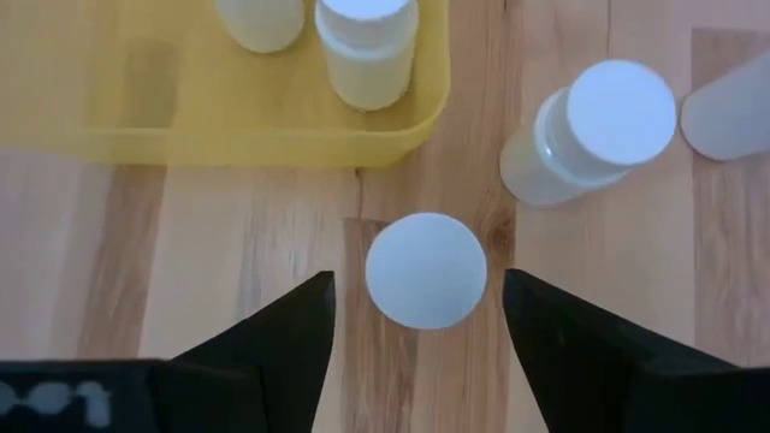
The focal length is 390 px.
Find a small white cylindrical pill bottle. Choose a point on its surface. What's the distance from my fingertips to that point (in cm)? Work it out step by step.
Where the fingertips would meet: pixel (424, 288), depth ≈ 11.0 cm
Small white cylindrical pill bottle: pixel (427, 271), depth ≈ 11.7 cm
Forward = object depth - fingertip depth = 11.7 - 11.0 = 0.7 cm
Right of the fingertips ≈ 0.2 cm
Down from the fingertips ≈ -0.4 cm
Straight-line distance = √(forward² + right² + down²) = √(0.7² + 0.2² + (-0.4)²) = 0.8 cm
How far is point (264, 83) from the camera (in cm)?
19.8
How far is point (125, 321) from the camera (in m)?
0.184
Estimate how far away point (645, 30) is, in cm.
20.2
